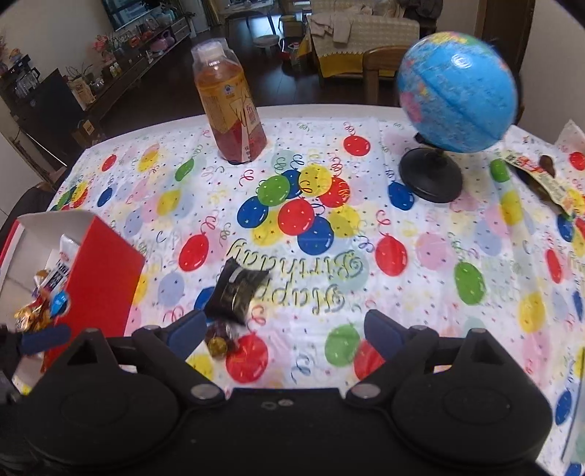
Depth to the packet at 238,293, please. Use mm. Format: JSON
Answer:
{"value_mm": 268}
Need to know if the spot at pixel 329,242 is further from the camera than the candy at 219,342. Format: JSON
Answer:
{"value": true}
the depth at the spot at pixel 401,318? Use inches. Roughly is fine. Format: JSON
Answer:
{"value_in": 10}
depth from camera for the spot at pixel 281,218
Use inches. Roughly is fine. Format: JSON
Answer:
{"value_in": 13}
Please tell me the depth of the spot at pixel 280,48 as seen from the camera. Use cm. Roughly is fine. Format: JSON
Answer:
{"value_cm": 226}
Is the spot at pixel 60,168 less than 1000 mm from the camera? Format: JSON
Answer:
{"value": false}
